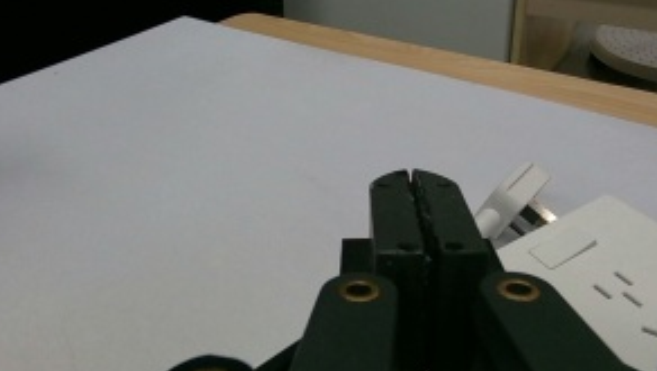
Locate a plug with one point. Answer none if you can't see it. (516,194)
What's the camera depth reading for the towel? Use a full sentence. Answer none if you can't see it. none
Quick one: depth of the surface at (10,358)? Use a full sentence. The surface at (10,358) lies at roughly 0.235 m from the camera.
